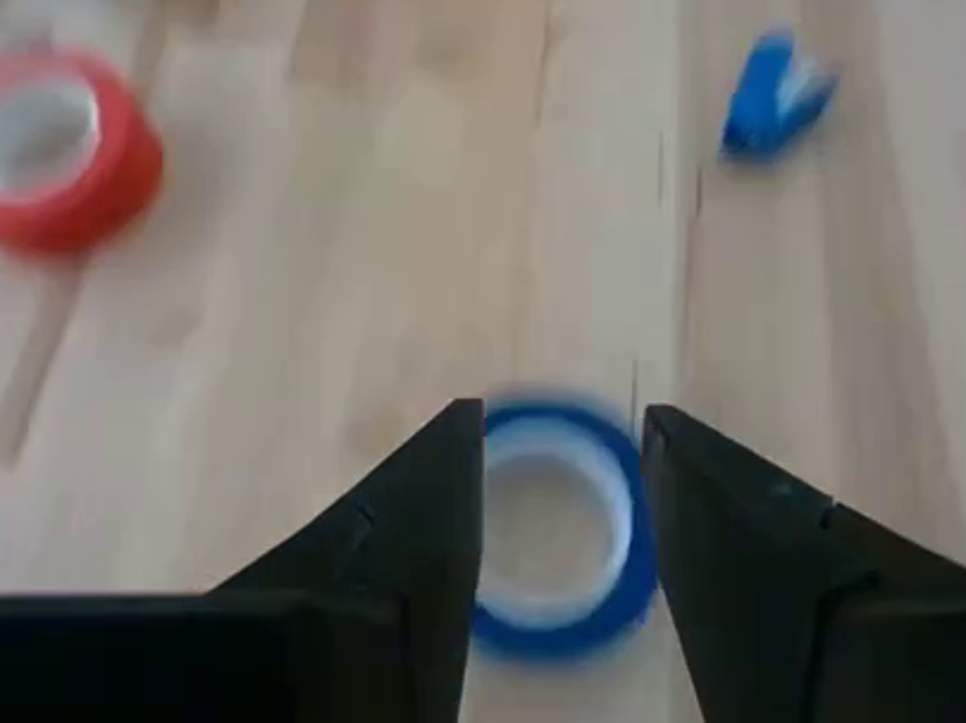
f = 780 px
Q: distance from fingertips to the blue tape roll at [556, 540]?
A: 9.7cm
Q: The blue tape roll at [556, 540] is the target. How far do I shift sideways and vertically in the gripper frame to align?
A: 0.6cm right, 6.9cm down
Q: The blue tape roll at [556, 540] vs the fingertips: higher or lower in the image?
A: lower
